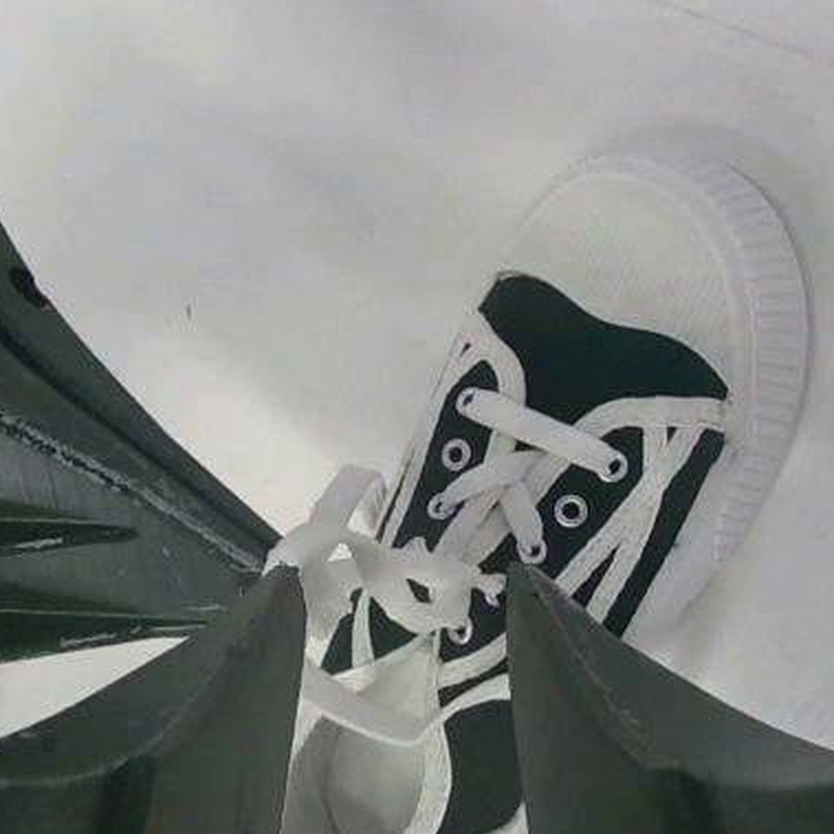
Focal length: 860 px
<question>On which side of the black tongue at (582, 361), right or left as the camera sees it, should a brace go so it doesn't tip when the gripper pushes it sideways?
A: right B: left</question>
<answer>A</answer>
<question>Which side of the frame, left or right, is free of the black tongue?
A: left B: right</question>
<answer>A</answer>
